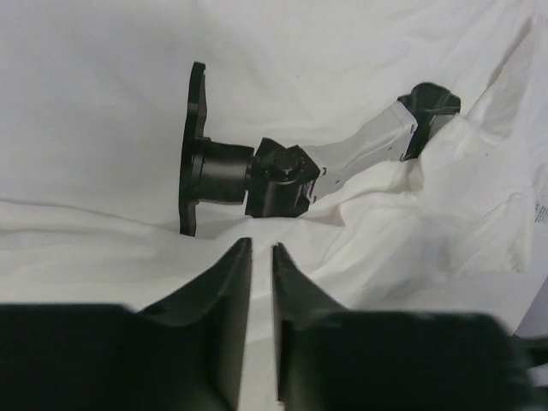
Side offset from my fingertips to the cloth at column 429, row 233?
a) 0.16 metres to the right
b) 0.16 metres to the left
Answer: a
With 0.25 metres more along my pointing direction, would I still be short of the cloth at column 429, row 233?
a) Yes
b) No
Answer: b
